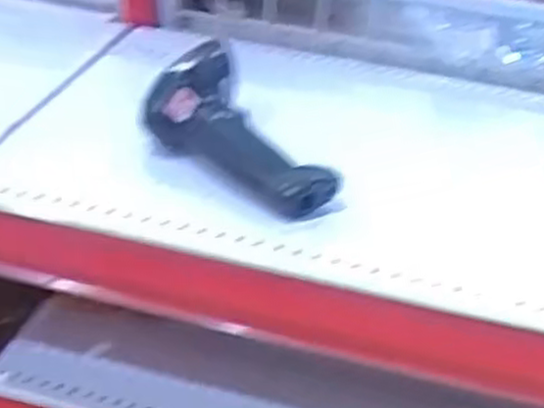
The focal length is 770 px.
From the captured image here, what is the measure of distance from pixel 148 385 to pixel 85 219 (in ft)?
0.60

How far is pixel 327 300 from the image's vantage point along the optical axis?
1.520ft

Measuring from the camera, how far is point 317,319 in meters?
0.47

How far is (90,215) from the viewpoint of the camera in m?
0.50

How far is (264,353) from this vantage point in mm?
651

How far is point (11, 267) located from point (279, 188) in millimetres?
182

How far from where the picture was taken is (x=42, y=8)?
0.79 meters

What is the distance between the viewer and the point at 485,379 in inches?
17.72

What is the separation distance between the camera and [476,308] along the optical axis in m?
0.46

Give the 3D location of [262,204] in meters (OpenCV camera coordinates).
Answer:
(-0.007, 0.001, 0.506)

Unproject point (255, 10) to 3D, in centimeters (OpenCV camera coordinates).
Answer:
(-1.8, -20.0, 80.8)

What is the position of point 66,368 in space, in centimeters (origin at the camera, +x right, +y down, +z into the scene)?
(-16.9, 13.5, 62.7)

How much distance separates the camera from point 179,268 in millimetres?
484

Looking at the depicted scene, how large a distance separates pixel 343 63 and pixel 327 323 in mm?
371

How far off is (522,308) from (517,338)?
27 mm

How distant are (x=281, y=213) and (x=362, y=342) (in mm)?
101

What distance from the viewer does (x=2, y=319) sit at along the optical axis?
0.88 m
